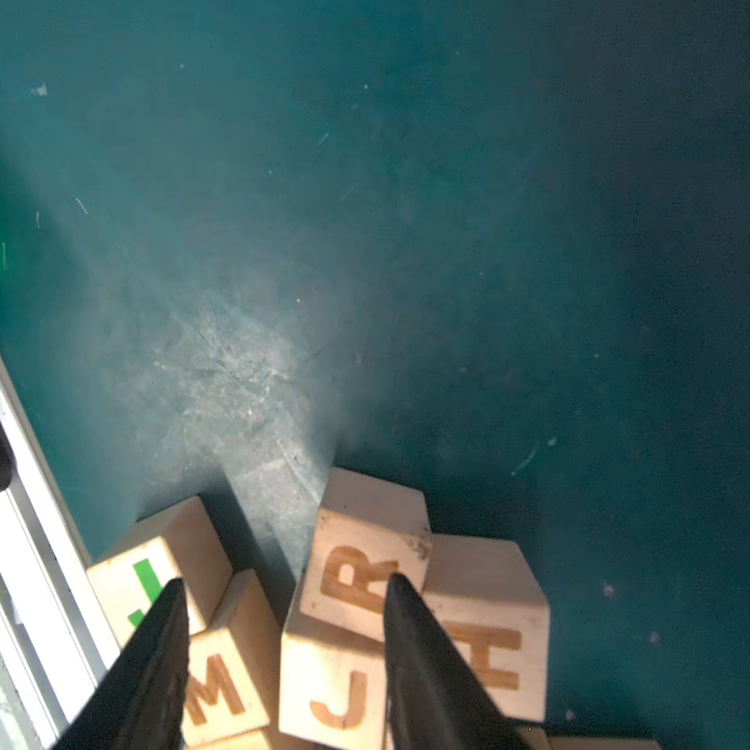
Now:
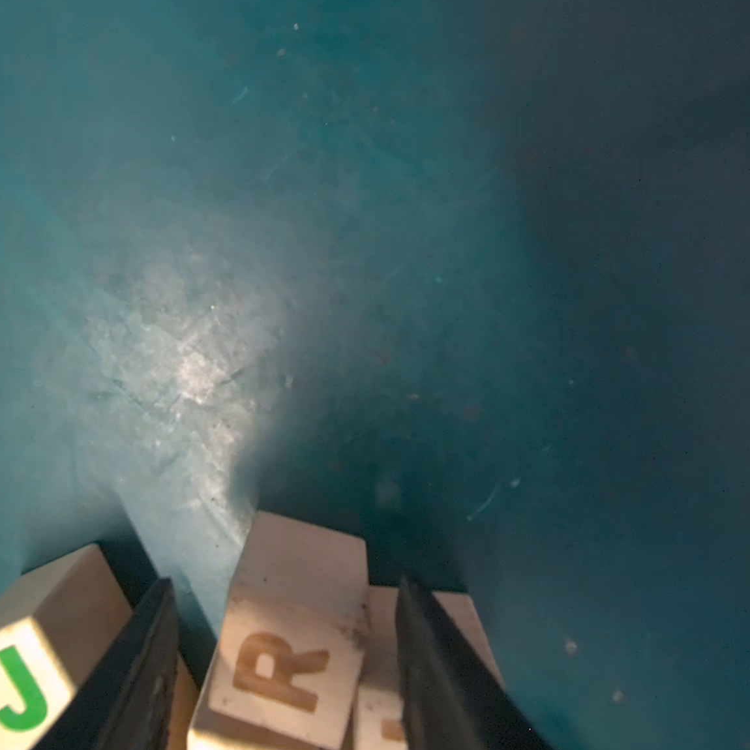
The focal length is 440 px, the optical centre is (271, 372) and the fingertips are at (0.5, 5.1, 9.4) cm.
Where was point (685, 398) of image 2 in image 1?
[697, 367]
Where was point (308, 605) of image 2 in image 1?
[381, 523]
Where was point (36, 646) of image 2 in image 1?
[164, 560]
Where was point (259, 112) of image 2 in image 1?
[336, 150]
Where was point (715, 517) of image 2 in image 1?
[731, 471]
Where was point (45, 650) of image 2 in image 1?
[171, 564]
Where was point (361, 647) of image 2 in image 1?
[425, 557]
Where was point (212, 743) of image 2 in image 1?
[302, 642]
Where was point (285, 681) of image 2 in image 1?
[362, 587]
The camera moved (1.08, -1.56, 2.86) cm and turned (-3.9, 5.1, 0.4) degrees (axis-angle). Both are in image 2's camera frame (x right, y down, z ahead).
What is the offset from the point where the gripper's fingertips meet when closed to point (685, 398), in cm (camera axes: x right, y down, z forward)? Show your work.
Same point in image 1: (697, 367)
Lens distortion: small
Without the rotation = (697, 367) rotated by (3.9, -5.1, -0.4) degrees = (628, 336)
Parallax in y = 336 - 398 = -62 px
Pixels from centre = 336 - 372 = -36 px
Depth = (focal length * move down - pixels from centre * move ahead) / parallax = (440 * (-1.56) - (-36) * 2.86) / (-62) = (-686.4 - (-102.96)) / (-62) = -583.44 / (-62) = 9.4 cm
Right of the camera = (x - centre x) * depth / focal length = (685 - 271) * 9.4 / 440 = 8.8 cm
Down from the camera = (y - centre y) * depth / focal length = (398 - 372) * 9.4 / 440 = 0.6 cm
Offset = (right, down, depth) - fingertips = (8.8, 0.6, 9.4) - (0.5, 5.1, 9.4) = (8.3, -4.5, 0.0) cm
Between the fingers? no
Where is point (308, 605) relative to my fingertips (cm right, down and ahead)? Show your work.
Same point in image 1: (381, 523)
Lens distortion: small
Without the rotation = (381, 523) rotated by (3.9, -5.1, -0.4) degrees = (339, 487)
Parallax in y = 487 - 605 = -118 px
Pixels from centre = 487 - 372 = 115 px
Depth = (focal length * move down - pixels from centre * move ahead) / parallax = (440 * (-1.56) - 115 * 2.86) / (-118) = (-686.4 - 328.9) / (-118) = -1015.3 / (-118) = 8.6 cm
Right of the camera ≈ 0.7 cm
Down from the camera ≈ 4.3 cm
Offset = (right, down, depth) - fingertips = (0.7, 4.3, 8.6) - (0.5, 5.1, 9.4) = (0.2, -0.8, -0.8) cm
Between the fingers? maybe
